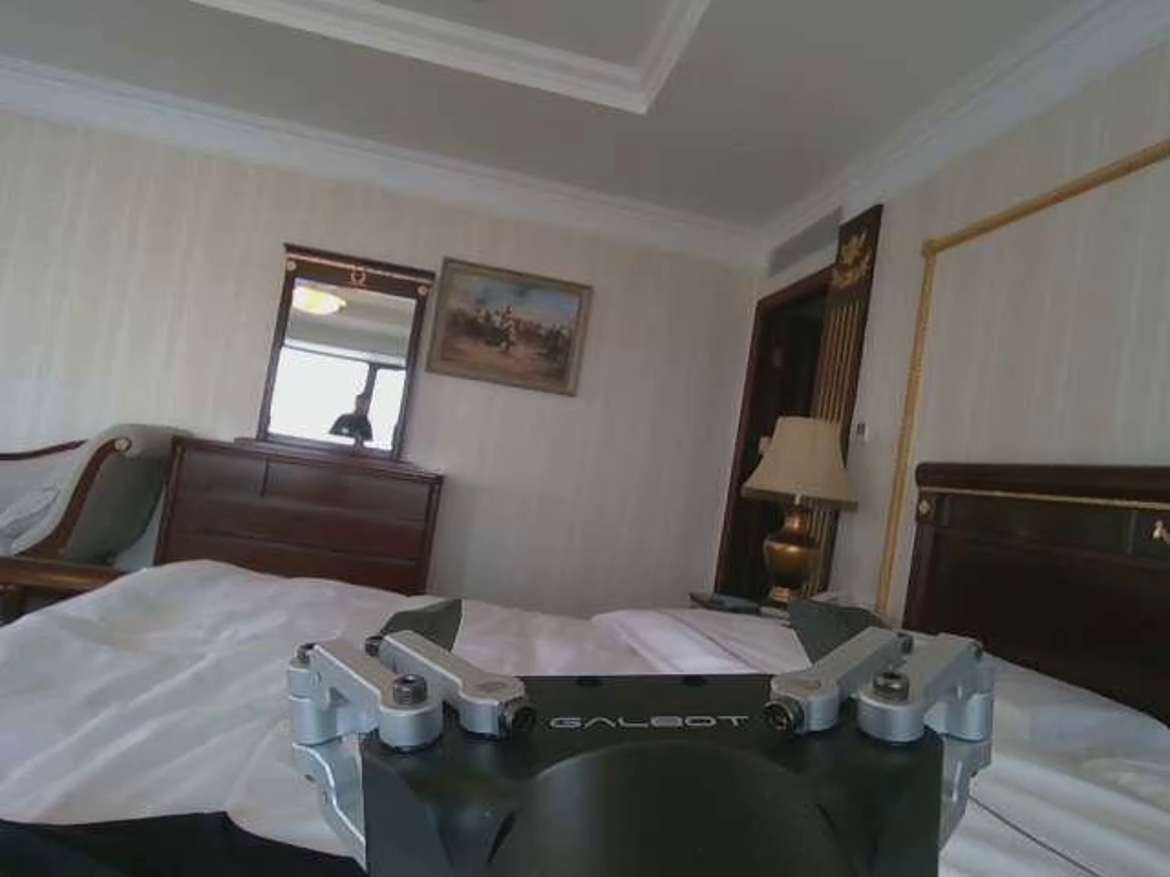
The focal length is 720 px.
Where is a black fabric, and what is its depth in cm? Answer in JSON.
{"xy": [192, 845], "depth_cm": 58.0}
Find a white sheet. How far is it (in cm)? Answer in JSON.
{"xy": [143, 686], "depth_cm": 92.4}
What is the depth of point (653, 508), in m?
3.810
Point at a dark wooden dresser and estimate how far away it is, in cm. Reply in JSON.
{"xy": [282, 510], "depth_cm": 303.8}
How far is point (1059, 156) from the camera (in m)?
1.958
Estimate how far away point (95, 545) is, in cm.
284.7
